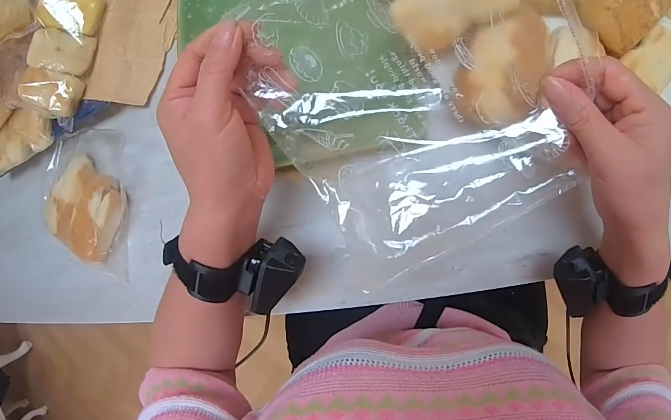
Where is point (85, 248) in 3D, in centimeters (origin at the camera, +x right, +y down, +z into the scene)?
(-30.7, 4.0, 39.8)

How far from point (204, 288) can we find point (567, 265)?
0.885ft

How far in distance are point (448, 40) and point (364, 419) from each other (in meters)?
0.267

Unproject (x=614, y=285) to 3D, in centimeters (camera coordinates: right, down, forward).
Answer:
(21.2, 5.5, 23.4)

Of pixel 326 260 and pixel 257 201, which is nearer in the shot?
pixel 257 201

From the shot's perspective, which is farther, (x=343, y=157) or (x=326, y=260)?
(x=326, y=260)

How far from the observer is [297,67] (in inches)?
8.50

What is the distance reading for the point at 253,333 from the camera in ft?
3.818

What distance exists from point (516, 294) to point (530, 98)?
0.373m

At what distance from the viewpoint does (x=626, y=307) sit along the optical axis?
0.748 ft

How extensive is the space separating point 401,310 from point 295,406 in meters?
0.232

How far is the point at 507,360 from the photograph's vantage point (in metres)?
0.224

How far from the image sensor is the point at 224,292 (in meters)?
0.283

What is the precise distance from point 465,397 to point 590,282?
13.0 centimetres

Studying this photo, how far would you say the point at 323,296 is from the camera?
0.369 metres

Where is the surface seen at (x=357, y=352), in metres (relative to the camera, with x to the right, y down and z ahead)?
(0.014, 0.098, 0.255)

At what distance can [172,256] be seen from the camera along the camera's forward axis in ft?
0.887

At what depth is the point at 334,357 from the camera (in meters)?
0.252

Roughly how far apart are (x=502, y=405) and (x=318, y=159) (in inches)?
7.47

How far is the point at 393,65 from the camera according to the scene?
0.685 feet
